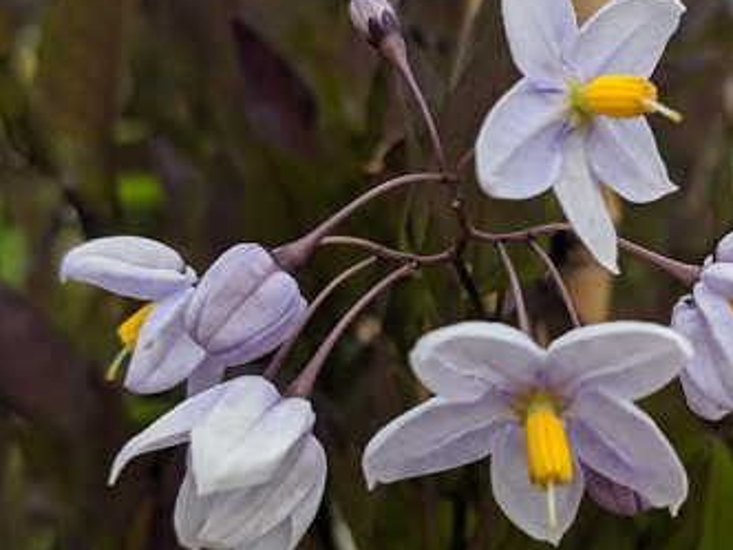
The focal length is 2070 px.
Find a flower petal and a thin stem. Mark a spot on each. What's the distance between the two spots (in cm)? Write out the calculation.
Flower petal: pixel (279, 537), depth: about 19.7 cm
Thin stem: pixel (332, 221), depth: about 19.8 cm
Difference in the image plane: about 3.0 cm
Depth difference = 19.8 - 19.7 = 0.1 cm
Total distance = sqrt(difference in the image plane^2 + depth difference^2) = sqrt(3.0^2 + 0.1^2) = 3.0 cm
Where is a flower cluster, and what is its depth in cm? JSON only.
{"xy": [471, 361], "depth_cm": 18.3}
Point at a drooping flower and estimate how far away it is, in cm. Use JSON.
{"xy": [575, 100], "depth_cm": 19.8}
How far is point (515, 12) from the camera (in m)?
0.188
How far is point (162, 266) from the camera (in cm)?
20.7
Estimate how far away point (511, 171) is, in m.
0.187
